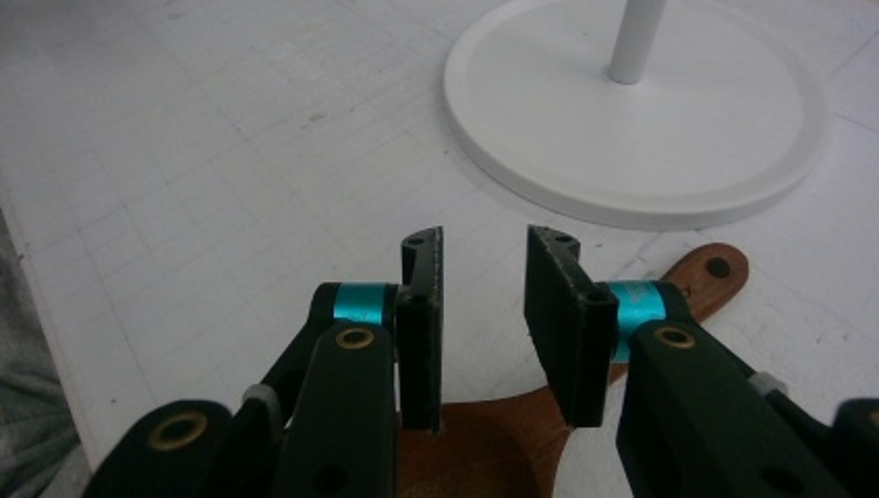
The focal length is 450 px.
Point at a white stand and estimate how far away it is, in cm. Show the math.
Location: (672, 152)
Opposite edges: (450, 115), (828, 115)
Size in pixels = 828 - 450 = 378 px
True size ≈ 19.1 cm
Distance from the camera = focal length * true size / size in pixels = 450 * 19.1 / 378 = 22.7 cm
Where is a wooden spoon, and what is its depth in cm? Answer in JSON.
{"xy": [492, 455], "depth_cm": 14.1}
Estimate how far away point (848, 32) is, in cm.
28.1
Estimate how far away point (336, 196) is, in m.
0.226
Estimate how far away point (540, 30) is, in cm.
27.8
